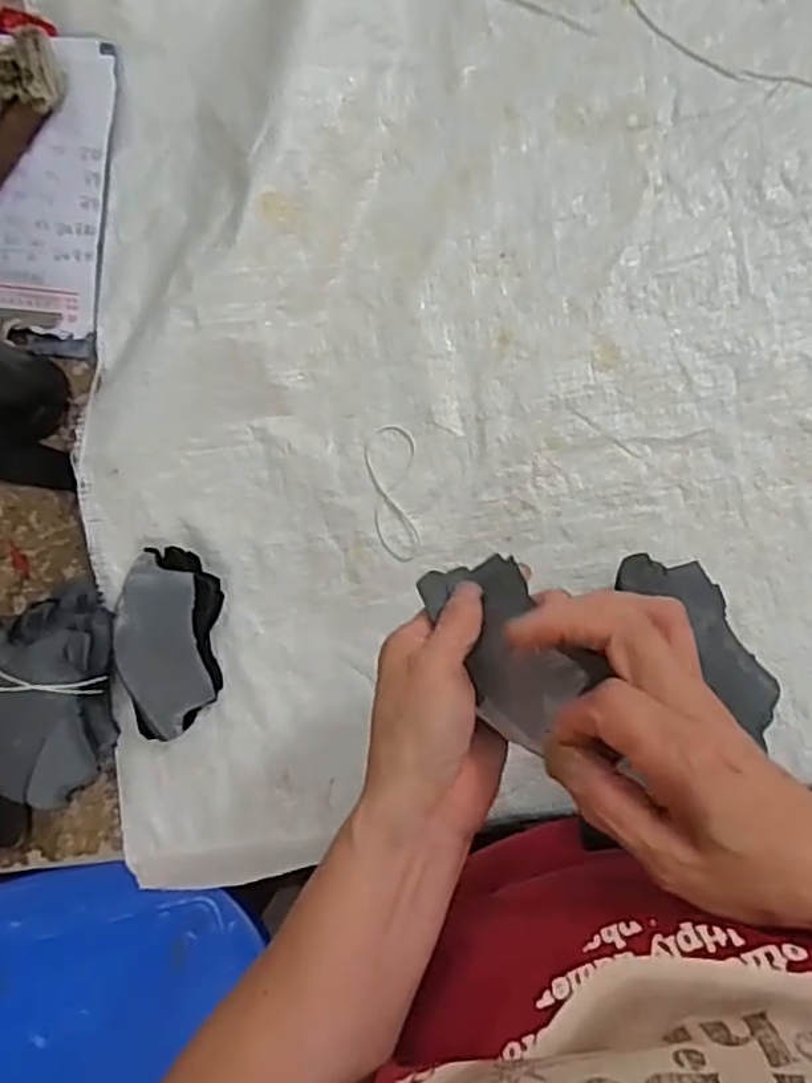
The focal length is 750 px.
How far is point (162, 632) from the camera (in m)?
0.49
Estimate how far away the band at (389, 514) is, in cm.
51.4
